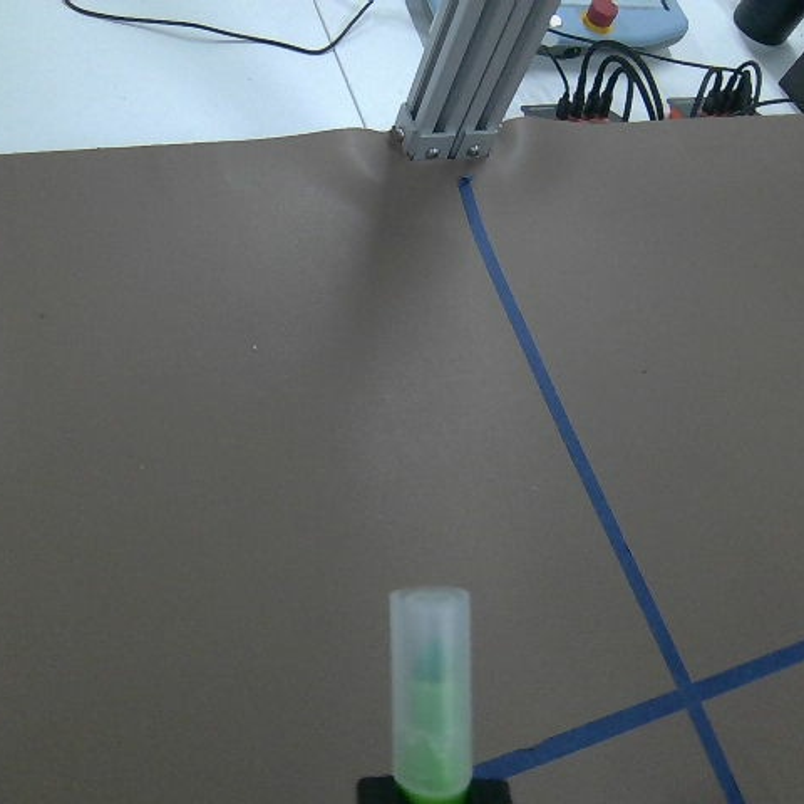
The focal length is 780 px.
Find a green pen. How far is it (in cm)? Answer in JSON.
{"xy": [429, 615], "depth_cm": 15.5}
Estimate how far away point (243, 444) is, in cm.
41.5
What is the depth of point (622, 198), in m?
0.576
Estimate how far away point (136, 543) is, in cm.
37.8
